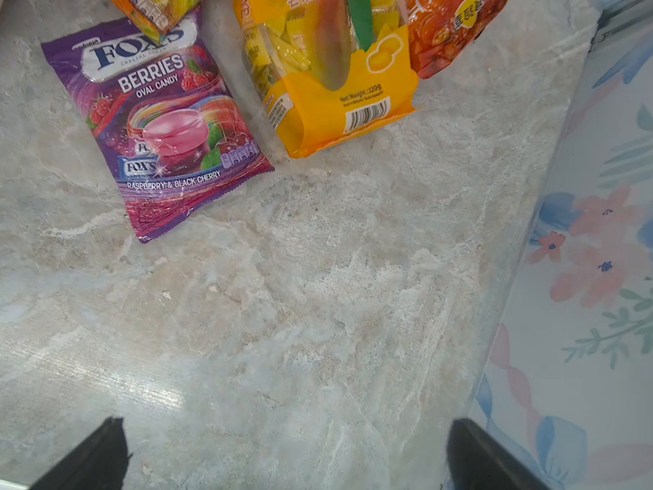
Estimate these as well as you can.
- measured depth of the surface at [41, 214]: 0.253 m.
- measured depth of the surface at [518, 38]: 0.446 m.
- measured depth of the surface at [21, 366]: 0.248 m.
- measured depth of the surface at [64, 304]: 0.260 m.
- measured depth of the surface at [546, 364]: 0.440 m.
